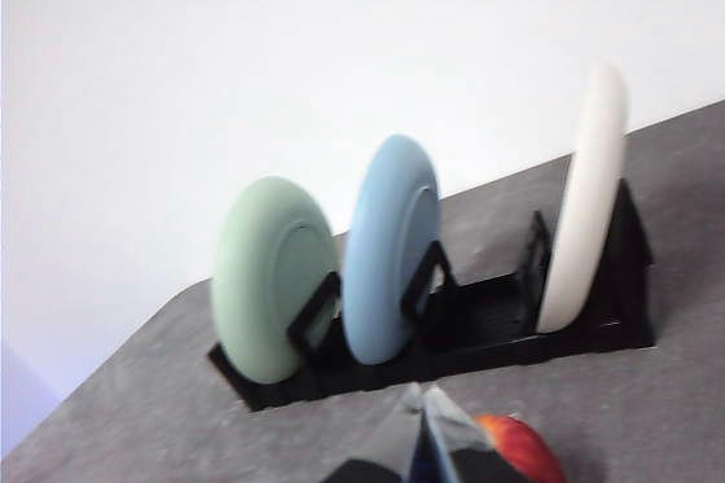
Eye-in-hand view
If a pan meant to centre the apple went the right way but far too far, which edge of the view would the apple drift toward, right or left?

left

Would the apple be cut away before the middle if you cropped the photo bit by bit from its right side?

yes

